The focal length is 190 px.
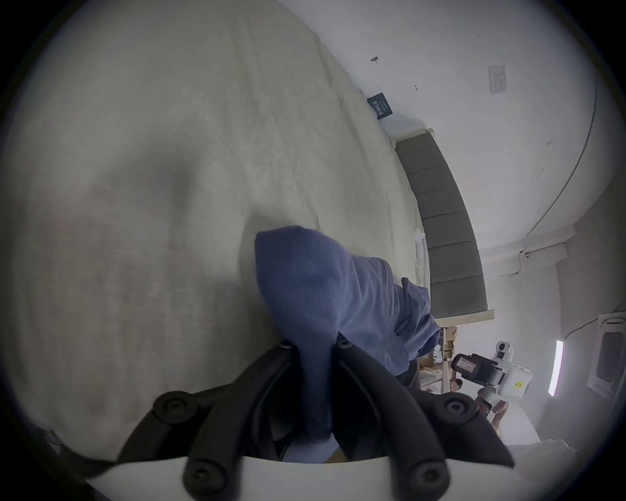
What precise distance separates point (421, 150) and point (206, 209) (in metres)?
1.267

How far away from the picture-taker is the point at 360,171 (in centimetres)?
27.8

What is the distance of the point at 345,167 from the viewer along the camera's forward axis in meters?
0.225

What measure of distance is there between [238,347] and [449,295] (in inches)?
34.75

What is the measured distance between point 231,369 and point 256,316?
0.107 ft

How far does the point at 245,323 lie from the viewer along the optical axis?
9.0 centimetres

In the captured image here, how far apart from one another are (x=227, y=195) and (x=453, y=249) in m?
0.931

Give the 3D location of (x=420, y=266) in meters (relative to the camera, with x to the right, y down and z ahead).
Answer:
(0.447, 0.063, 0.695)

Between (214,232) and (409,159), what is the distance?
3.991 feet

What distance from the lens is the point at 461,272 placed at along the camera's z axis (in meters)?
0.660

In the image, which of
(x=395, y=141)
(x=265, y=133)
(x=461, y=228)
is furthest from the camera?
(x=395, y=141)

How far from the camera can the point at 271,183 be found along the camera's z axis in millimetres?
114

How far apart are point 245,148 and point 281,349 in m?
0.115

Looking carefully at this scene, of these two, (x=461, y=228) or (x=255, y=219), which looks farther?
(x=461, y=228)

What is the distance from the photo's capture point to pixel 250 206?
100mm

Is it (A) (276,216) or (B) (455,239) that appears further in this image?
(B) (455,239)

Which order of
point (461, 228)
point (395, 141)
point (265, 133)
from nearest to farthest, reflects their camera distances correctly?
point (265, 133)
point (461, 228)
point (395, 141)

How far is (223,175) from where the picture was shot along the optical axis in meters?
0.086

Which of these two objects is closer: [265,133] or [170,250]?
[170,250]

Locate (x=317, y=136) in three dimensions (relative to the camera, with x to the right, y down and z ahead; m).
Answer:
(0.004, -0.124, 0.176)

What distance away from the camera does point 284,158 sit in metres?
0.128

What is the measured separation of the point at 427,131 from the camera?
0.922 m

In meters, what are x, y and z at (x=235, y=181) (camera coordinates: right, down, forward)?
(-0.043, -0.038, 0.092)
